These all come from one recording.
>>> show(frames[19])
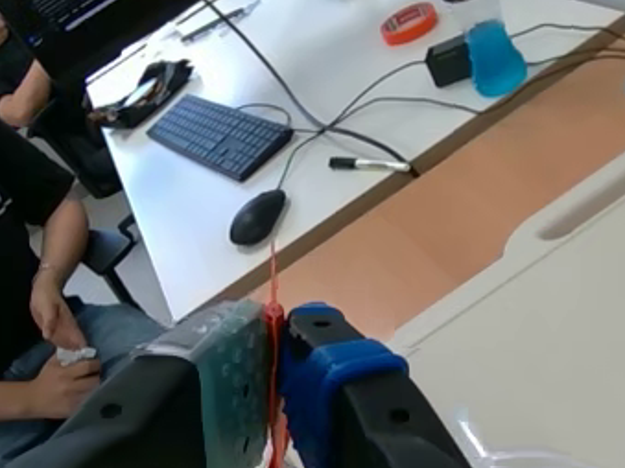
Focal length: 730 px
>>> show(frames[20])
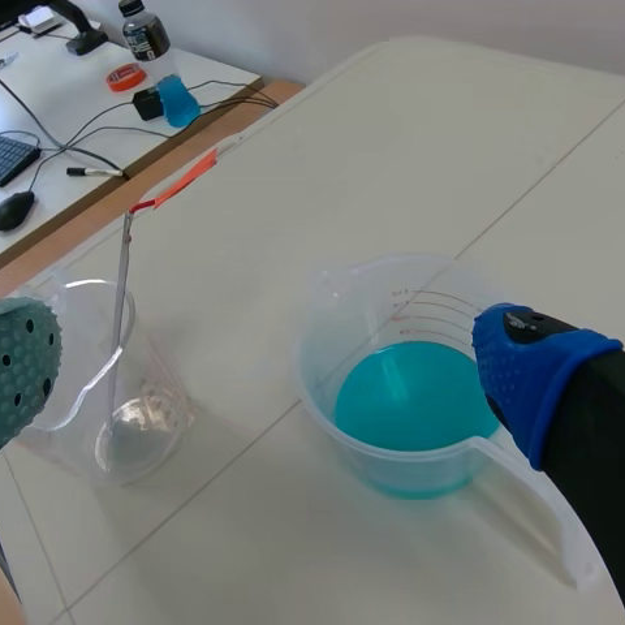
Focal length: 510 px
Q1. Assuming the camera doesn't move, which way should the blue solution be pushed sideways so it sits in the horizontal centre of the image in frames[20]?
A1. right

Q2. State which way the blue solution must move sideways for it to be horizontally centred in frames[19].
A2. left

